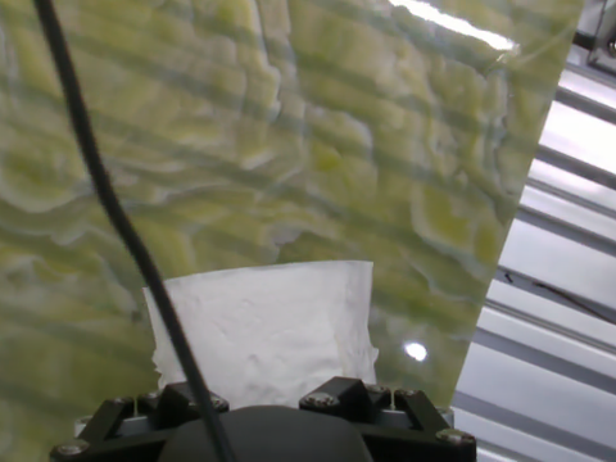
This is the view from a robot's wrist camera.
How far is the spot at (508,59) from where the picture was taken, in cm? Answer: That's 37.0 centimetres.
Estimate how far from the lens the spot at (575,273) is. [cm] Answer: I'd estimate 36.6 centimetres.
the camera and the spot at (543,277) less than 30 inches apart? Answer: yes
